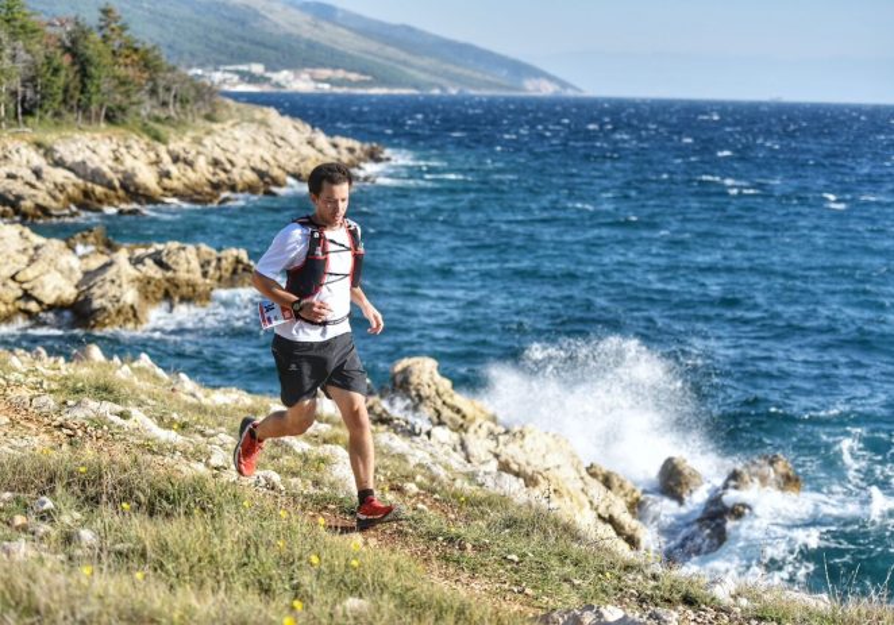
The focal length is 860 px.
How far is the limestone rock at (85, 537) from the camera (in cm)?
509.8
